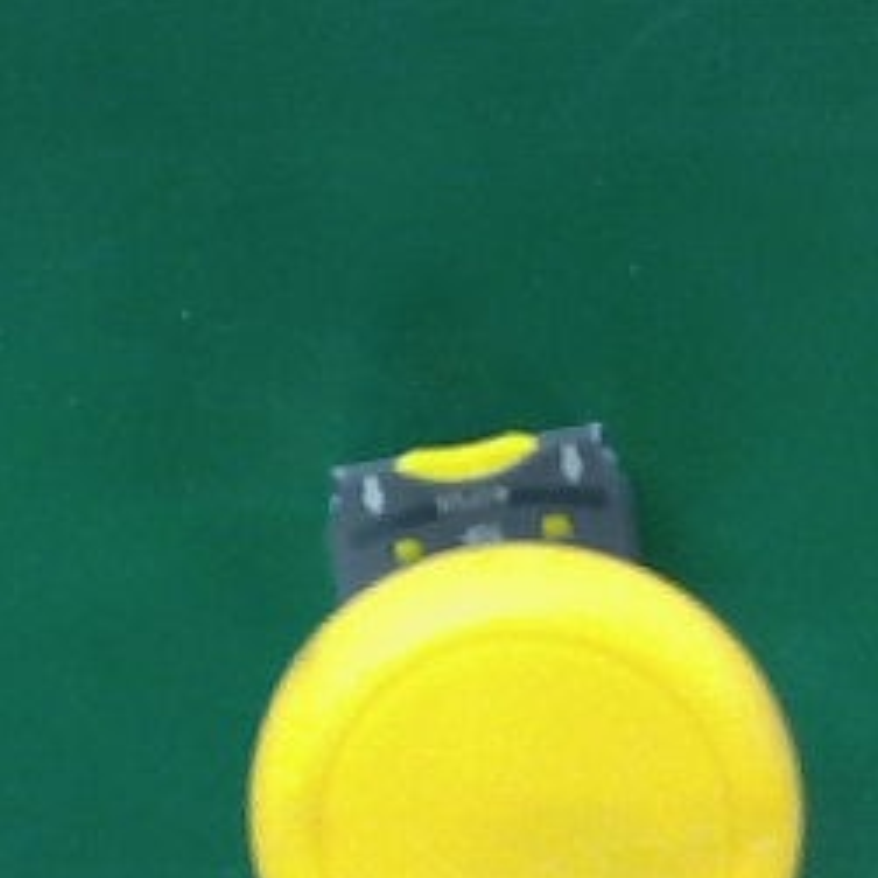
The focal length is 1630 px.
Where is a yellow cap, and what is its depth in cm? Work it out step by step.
Pixel: (526, 799)
Opposite edges: (250, 813), (799, 813)
Apparent span = 799 - 250 = 549 px
Actual span ≈ 4.8 cm
Distance from the camera = focal length * actual span / apparent span = 1630 * 4.8 / 549 = 14.3 cm
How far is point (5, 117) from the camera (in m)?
0.176
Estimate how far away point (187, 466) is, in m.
0.181
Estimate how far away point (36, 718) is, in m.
0.184
